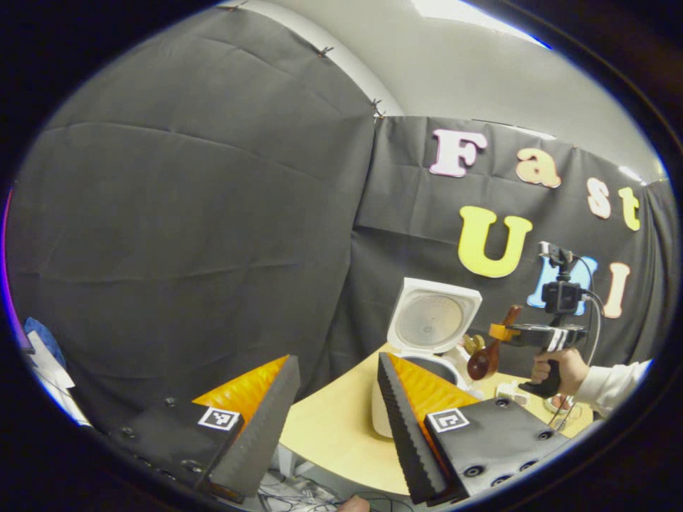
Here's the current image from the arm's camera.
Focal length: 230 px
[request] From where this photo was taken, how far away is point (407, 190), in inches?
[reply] 47.4 inches
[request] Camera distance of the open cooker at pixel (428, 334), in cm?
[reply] 67.8 centimeters
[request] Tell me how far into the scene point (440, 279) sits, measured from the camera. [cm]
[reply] 106.2 centimeters
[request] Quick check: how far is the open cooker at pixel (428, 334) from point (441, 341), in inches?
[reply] 2.4 inches
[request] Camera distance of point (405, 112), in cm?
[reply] 277.3 centimeters
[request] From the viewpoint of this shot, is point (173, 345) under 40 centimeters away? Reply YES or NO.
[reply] NO
